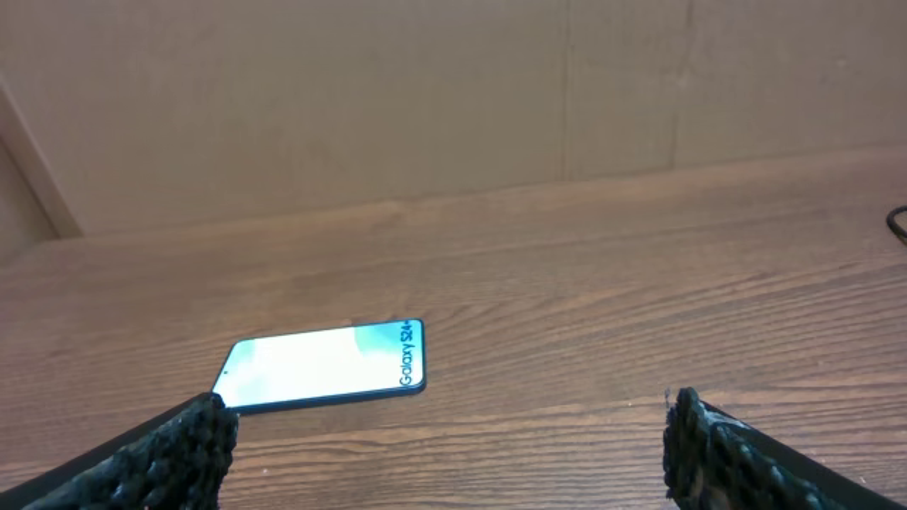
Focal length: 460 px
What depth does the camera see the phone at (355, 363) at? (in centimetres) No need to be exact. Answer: The phone at (355, 363) is at a depth of 34 centimetres.
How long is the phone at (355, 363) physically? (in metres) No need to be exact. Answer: The longest side of the phone at (355, 363) is approximately 0.16 metres.
